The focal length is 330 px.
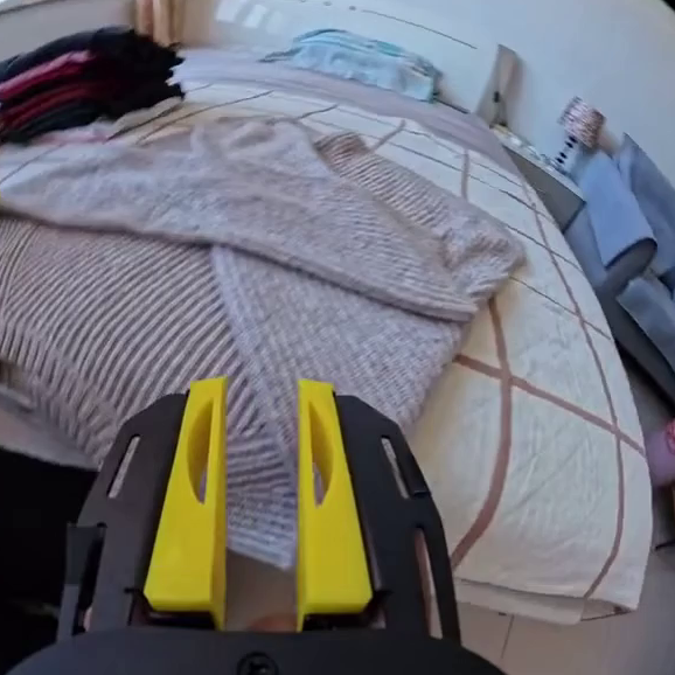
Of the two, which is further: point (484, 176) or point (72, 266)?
point (484, 176)

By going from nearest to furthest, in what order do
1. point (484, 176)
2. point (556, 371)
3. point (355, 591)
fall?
point (355, 591)
point (556, 371)
point (484, 176)

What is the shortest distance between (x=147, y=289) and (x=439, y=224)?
1.223ft

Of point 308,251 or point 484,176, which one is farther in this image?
point 484,176

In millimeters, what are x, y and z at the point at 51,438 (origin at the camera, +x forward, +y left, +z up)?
(241, 296, -89)

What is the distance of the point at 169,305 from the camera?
0.237 m

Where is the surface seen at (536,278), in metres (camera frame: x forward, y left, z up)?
(0.462, -0.301, 0.102)

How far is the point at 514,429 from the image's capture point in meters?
0.256

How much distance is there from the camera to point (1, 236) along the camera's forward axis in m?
0.236

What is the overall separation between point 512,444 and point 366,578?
0.786 ft

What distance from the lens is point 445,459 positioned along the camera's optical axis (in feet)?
0.749

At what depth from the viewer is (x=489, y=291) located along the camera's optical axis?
33.1 cm

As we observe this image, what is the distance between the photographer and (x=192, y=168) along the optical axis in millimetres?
337

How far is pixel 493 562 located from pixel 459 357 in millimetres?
177

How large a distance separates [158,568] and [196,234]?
0.274m

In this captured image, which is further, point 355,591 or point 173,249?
point 173,249

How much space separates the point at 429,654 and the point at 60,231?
0.418m

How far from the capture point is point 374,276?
0.891 ft

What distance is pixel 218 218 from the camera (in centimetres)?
28.0

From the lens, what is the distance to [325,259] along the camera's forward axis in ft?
0.888

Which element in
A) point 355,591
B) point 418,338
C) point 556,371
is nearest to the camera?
point 355,591

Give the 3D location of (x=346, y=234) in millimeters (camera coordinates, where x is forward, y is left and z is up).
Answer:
(304, -10, 95)

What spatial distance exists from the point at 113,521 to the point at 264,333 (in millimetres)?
175
